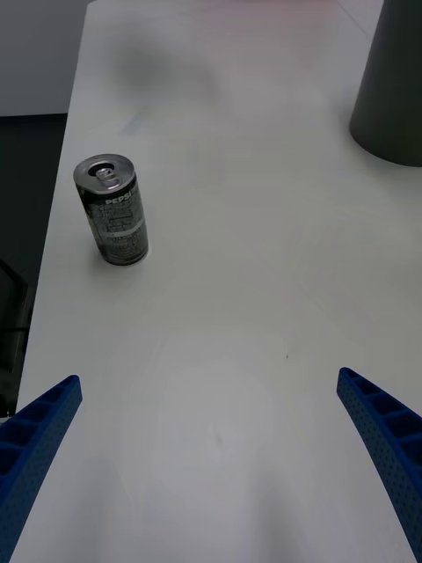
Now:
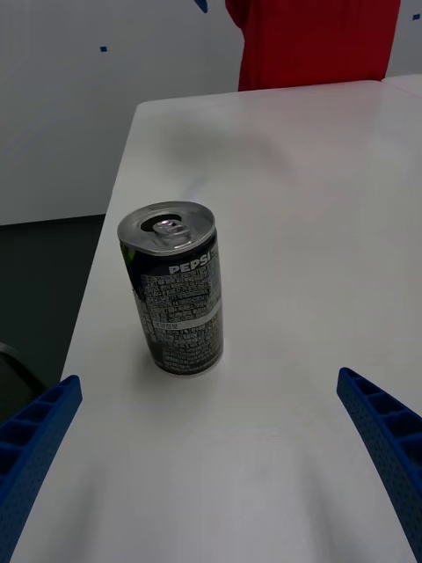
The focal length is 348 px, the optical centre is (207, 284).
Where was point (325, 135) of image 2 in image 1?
[262, 65]
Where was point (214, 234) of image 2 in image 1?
[133, 179]
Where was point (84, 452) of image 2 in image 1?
[60, 308]
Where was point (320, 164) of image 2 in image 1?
[249, 97]
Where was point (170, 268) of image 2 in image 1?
[106, 201]
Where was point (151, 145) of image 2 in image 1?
[101, 63]
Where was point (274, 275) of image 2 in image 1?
[190, 199]
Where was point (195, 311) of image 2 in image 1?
[124, 226]
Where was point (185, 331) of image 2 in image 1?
[119, 238]
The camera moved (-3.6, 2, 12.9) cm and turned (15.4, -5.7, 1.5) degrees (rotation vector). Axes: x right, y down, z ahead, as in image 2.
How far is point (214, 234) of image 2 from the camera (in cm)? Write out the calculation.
In image 1: (133, 179)
Lens distortion: small
Corrected for the turn = (133, 179) rotated by (-15.4, 5.7, -1.5) degrees = (170, 278)
Shift in x = 170 - 214 = -44 px
Pixels from centre = 170 - 207 = -37 px
Depth = (focal length × move right - pixels from centre × move ahead) / shift = (348 × (-3.6) - (-37) × 12.9) / (-44) = (-1252.8 - (-477.3)) / (-44) = -775.5 / (-44) = 17.6 cm
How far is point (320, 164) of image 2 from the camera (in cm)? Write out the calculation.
In image 1: (249, 97)
Lens distortion: small
Corrected for the turn = (249, 97) rotated by (-15.4, 5.7, -1.5) degrees = (276, 201)
Shift in x = 276 - 320 = -44 px
Pixels from centre = 276 - 207 = 69 px
Depth = (focal length × move right - pixels from centre × move ahead) / shift = (348 × (-3.6) - 69 × 12.9) / (-44) = (-1252.8 - 890.1) / (-44) = -2142.9 / (-44) = 48.7 cm
